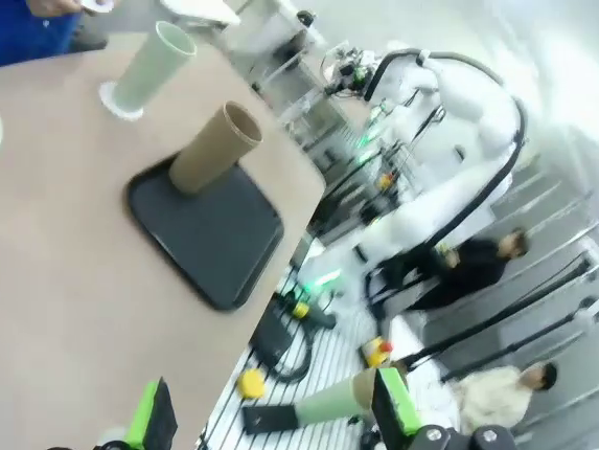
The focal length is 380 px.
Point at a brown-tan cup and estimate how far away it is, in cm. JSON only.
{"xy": [231, 133], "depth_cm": 53.2}
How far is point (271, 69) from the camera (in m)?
3.924
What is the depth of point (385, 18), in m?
3.734
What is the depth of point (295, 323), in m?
0.952
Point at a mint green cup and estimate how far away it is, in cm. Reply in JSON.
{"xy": [168, 47], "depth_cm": 50.9}
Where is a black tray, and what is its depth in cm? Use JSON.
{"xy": [220, 234], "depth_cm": 64.8}
